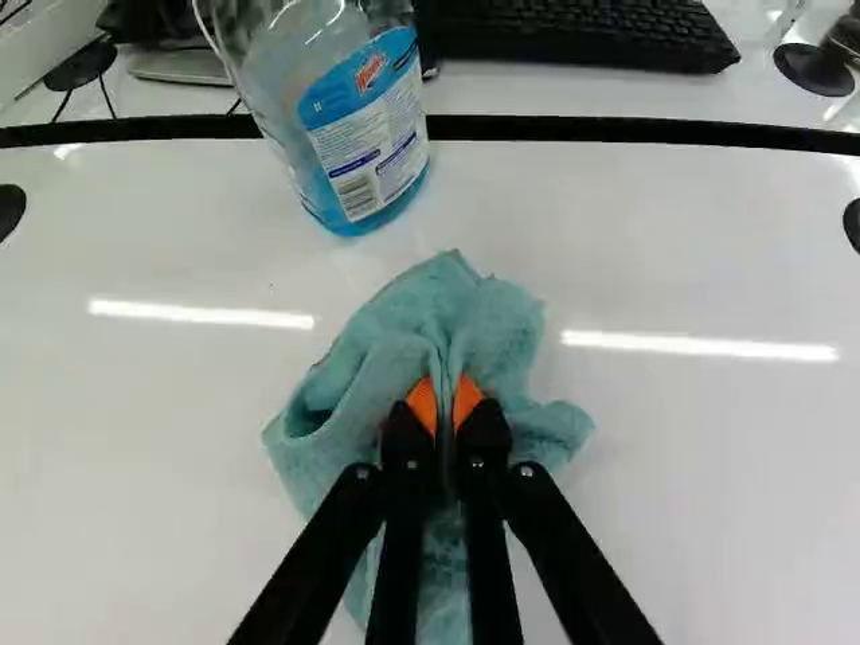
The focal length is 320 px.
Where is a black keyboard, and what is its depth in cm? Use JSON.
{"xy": [578, 30], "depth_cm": 30.1}
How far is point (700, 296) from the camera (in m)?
0.241
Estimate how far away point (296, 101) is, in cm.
16.6
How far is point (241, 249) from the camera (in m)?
0.262
